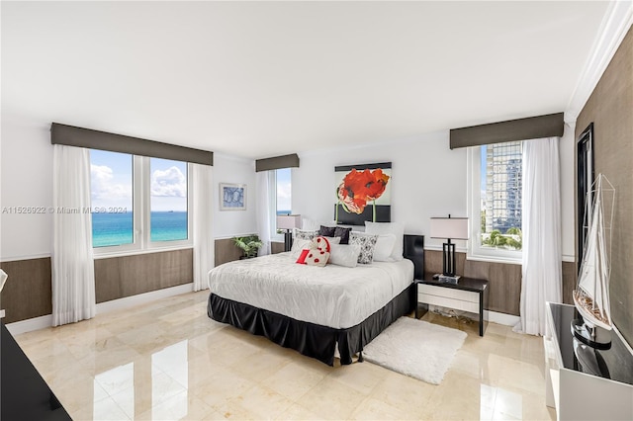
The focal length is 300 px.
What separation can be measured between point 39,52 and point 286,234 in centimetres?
403

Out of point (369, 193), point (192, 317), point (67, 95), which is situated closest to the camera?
point (67, 95)

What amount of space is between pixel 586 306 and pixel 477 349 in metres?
1.71

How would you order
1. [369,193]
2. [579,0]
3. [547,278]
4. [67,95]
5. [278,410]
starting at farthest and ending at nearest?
[369,193], [547,278], [67,95], [278,410], [579,0]

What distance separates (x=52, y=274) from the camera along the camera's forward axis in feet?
11.8

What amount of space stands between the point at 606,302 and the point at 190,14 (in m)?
2.58

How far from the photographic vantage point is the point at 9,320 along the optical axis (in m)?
3.33

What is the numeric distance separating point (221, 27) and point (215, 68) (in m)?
0.55

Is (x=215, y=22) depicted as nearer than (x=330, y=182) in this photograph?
Yes

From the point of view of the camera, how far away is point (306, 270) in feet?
11.3

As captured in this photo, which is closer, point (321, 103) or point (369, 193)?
point (321, 103)

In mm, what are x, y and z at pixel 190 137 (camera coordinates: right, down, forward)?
(-1830, -1055, 4281)

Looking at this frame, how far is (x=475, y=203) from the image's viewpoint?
12.7 feet

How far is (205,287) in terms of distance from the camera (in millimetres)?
5277

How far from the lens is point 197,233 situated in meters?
5.11

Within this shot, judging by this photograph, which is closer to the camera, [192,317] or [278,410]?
[278,410]

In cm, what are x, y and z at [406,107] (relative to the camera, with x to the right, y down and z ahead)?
(93, -108, 307)

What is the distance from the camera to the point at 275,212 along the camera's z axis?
6.12 metres

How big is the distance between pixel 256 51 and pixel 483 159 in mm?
3196

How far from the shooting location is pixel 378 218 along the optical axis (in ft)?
15.2

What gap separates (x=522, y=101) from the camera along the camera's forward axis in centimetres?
288

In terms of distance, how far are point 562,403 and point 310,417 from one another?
1468 mm

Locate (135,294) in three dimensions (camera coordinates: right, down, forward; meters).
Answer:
(-2.71, 1.25, 4.40)
